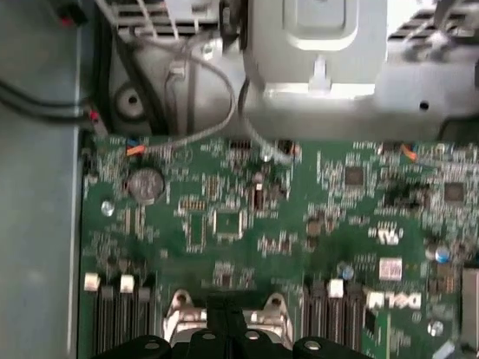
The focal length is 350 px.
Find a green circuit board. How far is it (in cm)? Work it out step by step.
Location: (239, 222)
Edge pixels: (80, 246), (466, 260)
Span in pixels = sqrt((466 - 80)^2 + (260 - 246)^2) = 386 px
Actual span: about 22.9 cm
Depth = focal length * actual span / span in pixels = 350 * 22.9 / 386 = 20.8 cm
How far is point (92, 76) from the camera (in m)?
0.218
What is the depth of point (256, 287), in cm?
20.4
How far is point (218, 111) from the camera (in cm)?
22.1
